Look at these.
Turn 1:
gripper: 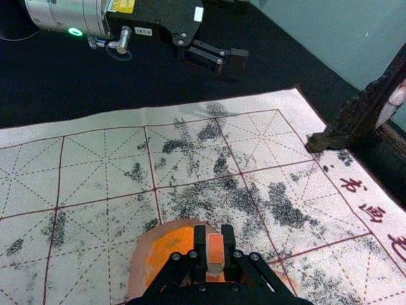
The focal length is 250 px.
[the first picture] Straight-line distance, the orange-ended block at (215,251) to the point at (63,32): 276 mm.
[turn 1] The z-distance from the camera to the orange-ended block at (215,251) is 139 mm.
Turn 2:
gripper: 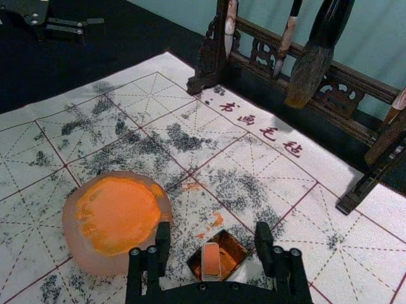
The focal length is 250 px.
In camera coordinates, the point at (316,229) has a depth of 234 mm.
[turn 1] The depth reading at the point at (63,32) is 269 mm.
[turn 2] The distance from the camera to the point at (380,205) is 253 mm.
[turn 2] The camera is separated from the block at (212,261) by 142 mm.
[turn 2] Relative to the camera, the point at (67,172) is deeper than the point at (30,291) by 77 mm.
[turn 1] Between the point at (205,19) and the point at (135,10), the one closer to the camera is the point at (135,10).
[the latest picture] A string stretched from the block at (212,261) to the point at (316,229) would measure 137 mm.
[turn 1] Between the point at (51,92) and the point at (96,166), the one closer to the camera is the point at (96,166).
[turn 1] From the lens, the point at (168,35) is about 252 mm away.
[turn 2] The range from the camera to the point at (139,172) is 278 mm.
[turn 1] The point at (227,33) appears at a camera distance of 538 mm.
